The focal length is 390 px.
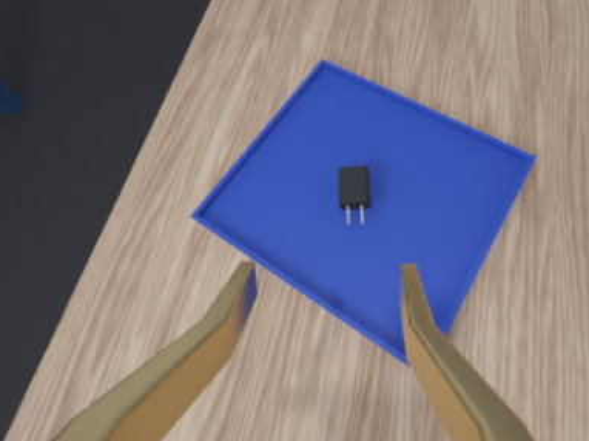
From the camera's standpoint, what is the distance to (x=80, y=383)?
391 millimetres

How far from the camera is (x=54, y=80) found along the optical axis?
4.766 ft

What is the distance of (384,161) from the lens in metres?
0.381

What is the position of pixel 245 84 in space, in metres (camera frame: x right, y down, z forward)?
(-0.051, -0.162, 0.459)

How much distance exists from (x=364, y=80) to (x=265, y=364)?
293mm

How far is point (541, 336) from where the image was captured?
0.300m

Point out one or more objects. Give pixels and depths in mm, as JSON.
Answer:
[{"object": "tray", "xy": [409, 218], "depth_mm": 356}, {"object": "charger", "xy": [353, 188], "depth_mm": 358}]

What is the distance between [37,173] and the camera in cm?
132.5

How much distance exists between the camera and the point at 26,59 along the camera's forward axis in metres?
1.522

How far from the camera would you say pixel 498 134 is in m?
0.361

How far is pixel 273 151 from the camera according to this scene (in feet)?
1.365

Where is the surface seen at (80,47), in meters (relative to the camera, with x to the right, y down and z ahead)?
(-0.729, -0.628, 1.487)
